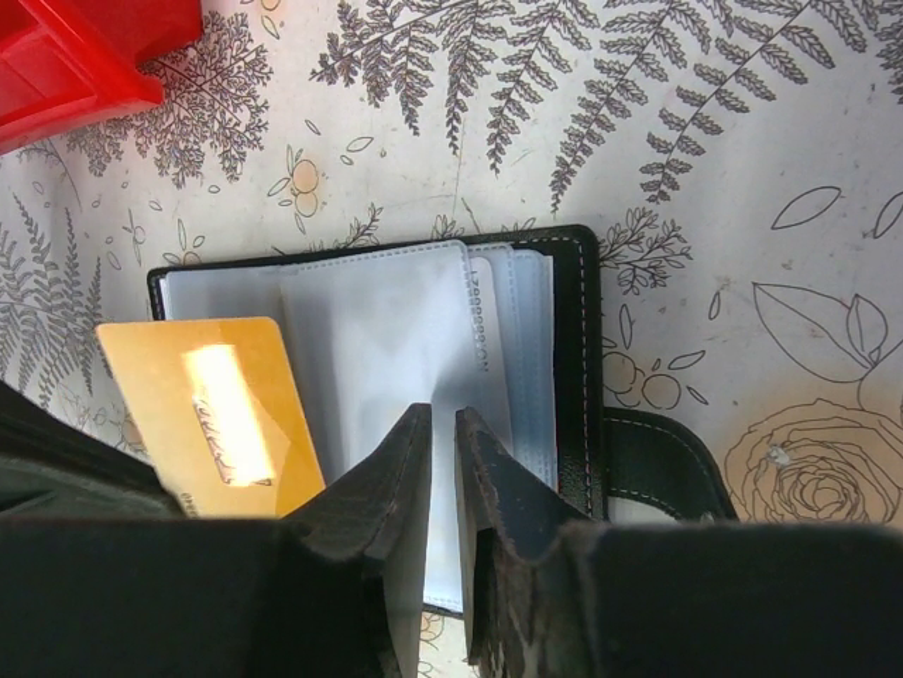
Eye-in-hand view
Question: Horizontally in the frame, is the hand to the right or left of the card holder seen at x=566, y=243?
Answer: left

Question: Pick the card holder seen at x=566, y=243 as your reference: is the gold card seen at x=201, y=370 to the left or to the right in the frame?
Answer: left

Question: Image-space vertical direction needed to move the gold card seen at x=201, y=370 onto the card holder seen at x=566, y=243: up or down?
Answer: up

